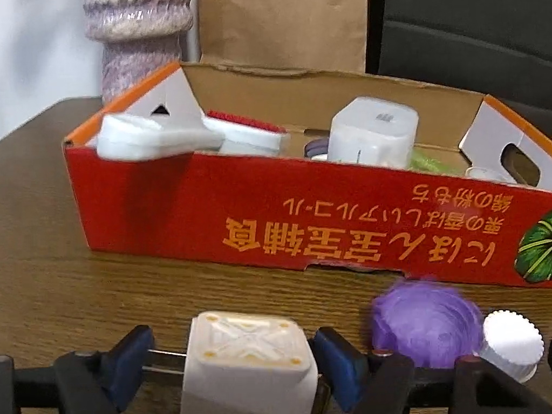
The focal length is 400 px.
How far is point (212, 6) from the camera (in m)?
0.438
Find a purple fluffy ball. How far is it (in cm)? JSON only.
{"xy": [427, 328], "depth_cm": 15.0}
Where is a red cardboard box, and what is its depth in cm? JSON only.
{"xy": [346, 226], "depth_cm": 20.0}
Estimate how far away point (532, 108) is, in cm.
37.5
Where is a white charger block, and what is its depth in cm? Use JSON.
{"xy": [373, 134], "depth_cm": 18.3}
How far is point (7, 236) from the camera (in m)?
0.253
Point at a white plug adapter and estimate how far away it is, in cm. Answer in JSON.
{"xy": [249, 382], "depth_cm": 11.7}
